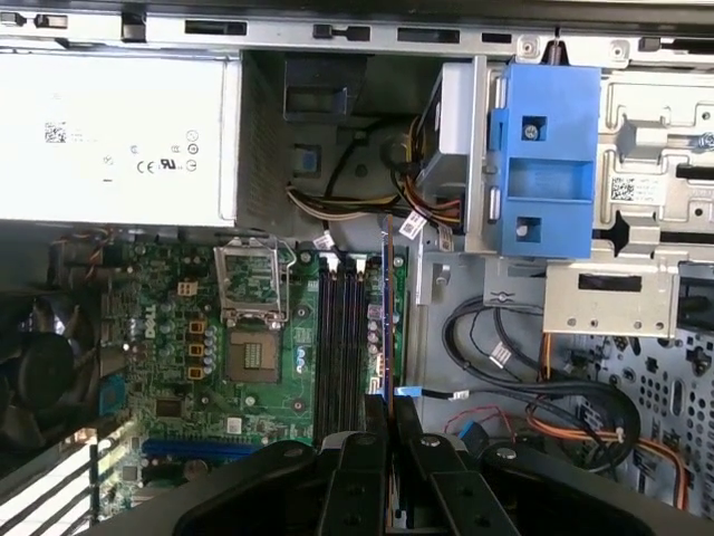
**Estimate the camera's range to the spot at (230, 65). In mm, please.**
201 millimetres.

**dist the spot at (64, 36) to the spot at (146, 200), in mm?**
78 millimetres.

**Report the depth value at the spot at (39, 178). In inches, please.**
8.0 inches.

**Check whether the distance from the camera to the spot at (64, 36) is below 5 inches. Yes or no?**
No.

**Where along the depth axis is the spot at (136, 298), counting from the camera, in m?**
0.350 metres.

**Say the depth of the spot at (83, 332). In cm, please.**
28.6 centimetres.

